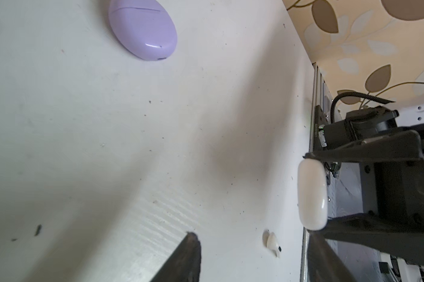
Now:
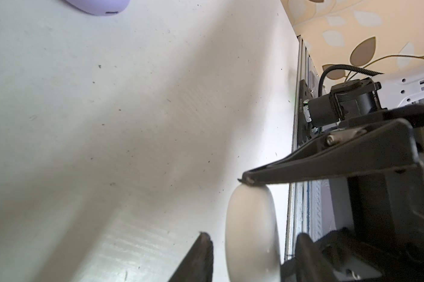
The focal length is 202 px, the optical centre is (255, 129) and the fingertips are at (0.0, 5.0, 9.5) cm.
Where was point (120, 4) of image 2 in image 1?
[168, 51]
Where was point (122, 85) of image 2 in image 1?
[165, 117]
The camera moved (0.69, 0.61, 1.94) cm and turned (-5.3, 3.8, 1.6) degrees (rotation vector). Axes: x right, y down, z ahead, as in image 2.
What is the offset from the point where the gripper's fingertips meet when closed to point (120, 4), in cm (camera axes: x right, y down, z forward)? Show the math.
Match in image 1: (168, 51)
Lens distortion: small
With the camera's turn undone = (168, 51) rotated by (5.3, -3.8, -1.6) degrees = (145, 29)
Parallax in x = 145 - 120 = 25 px
Pixels from centre = 145 - 255 = -110 px
Depth = (focal length × move right - pixels from centre × move ahead) / parallax = (202 × 0.69 - (-110) × 1.94) / 25 = (139.38 - (-213.4)) / 25 = 352.78 / 25 = 14.1 cm
Right of the camera ≈ -9.5 cm
Down from the camera ≈ -8.3 cm
From the fingertips = (right, down, depth) - fingertips = (-9.5, -8.3, 14.1) - (0.0, 5.0, 9.5) = (-9.5, -13.3, 4.6) cm
Between the fingers? no
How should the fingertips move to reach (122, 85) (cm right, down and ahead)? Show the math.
Match in image 1: (165, 117)
Lens distortion: small
With the camera's turn undone = (165, 117) rotated by (5.3, -3.8, -1.6) degrees = (147, 100)
Parallax in x = 147 - 122 = 25 px
Pixels from centre = 147 - 255 = -108 px
Depth = (focal length × move right - pixels from centre × move ahead) / parallax = (202 × 0.69 - (-108) × 1.94) / 25 = (139.38 - (-209.52)) / 25 = 348.9 / 25 = 14.0 cm
Right of the camera ≈ -9.2 cm
Down from the camera ≈ -2.9 cm
From the fingertips = (right, down, depth) - fingertips = (-9.2, -2.9, 14.0) - (0.0, 5.0, 9.5) = (-9.2, -7.9, 4.5) cm
Between the fingers? no
